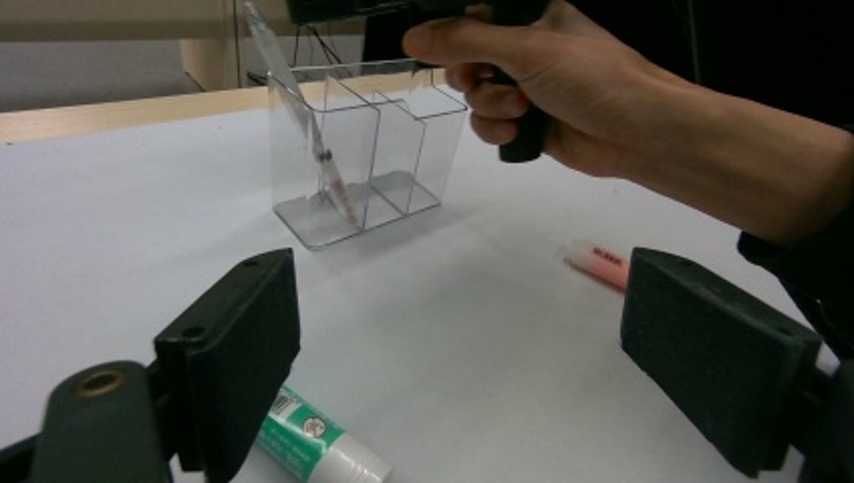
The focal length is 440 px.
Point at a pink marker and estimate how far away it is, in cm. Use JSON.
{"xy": [589, 256], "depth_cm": 32.9}
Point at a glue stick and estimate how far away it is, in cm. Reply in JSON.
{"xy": [303, 439], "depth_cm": 17.4}
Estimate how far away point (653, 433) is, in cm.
23.6
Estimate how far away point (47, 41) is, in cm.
126.6
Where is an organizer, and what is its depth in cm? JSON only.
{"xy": [389, 119], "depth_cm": 26.7}
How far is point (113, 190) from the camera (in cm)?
30.2
